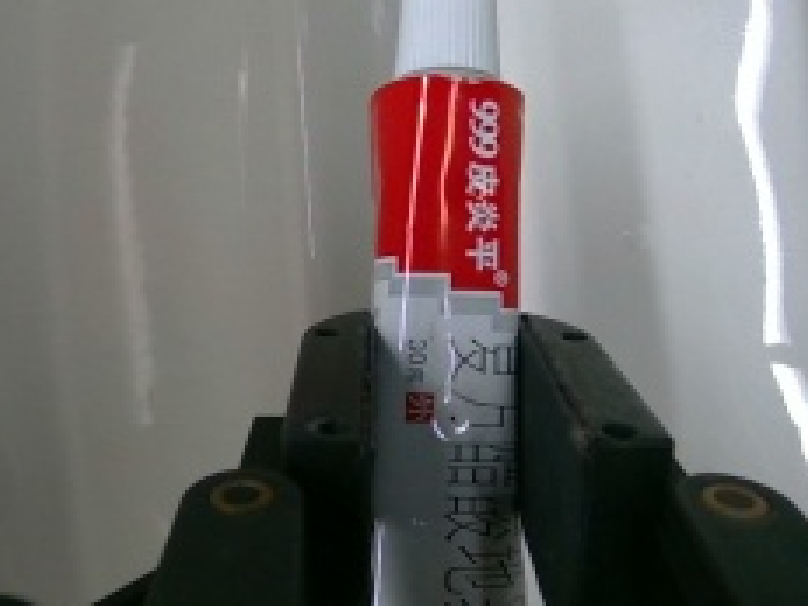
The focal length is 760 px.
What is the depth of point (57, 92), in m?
0.200
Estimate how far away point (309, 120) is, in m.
0.187
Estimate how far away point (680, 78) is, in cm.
17.2
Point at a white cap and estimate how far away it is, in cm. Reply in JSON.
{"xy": [445, 15], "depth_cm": 11.0}
